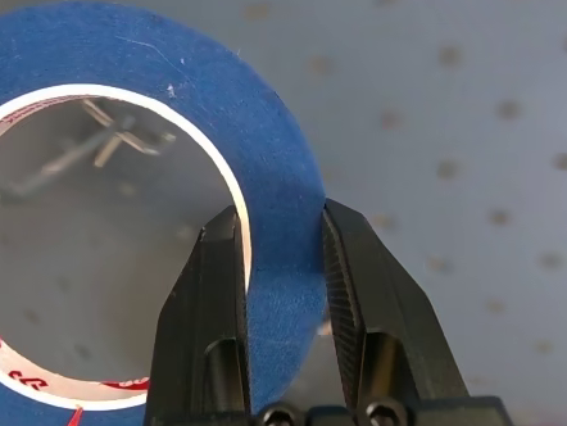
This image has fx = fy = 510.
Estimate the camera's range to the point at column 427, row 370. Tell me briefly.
It's 79 mm away.
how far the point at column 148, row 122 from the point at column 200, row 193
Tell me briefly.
Straight line: 36 mm.
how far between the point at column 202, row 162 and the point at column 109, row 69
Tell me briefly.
Best guess: 93 mm.
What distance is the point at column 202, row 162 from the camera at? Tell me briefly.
The depth is 205 mm.
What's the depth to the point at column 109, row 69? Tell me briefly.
113 mm or so.
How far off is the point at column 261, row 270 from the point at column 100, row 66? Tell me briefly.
About 62 mm apart.
